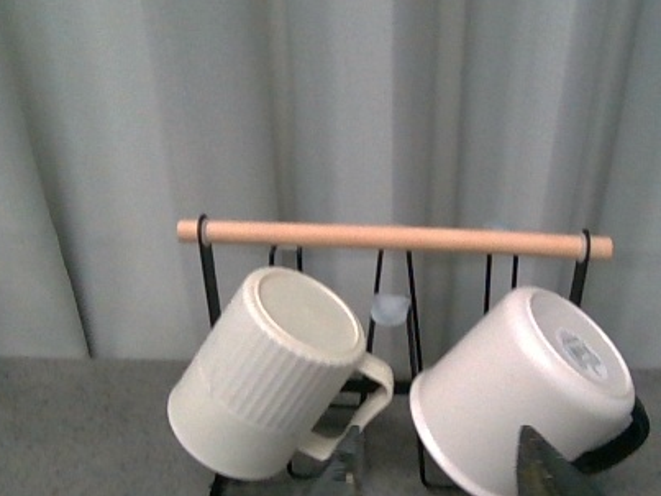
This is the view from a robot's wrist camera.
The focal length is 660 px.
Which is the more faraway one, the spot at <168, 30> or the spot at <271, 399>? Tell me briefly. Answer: The spot at <168, 30>, by depth.
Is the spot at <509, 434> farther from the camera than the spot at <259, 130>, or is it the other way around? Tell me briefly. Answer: Probably the spot at <259, 130>.
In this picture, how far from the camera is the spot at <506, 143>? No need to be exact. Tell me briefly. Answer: 19 in, roughly.
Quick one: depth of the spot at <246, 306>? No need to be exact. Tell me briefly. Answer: Maybe 13 in.
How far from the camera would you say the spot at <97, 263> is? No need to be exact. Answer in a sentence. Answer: The depth is 22 in.
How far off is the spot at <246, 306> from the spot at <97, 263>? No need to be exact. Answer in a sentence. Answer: It's about 10 in.
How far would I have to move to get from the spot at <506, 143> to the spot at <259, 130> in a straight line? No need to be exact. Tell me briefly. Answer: Around 7 in.
